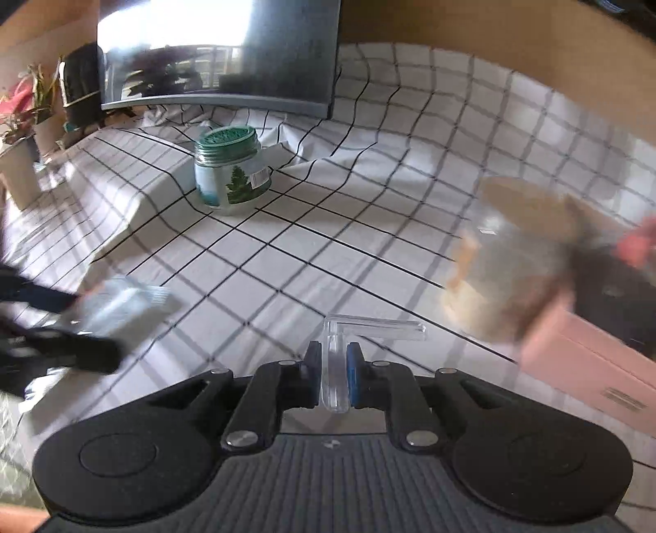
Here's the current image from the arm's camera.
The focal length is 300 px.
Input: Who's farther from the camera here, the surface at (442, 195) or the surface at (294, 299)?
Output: The surface at (442, 195).
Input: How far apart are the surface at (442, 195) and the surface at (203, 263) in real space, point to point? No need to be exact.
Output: Around 26cm.
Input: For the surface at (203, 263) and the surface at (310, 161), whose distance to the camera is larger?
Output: The surface at (310, 161).
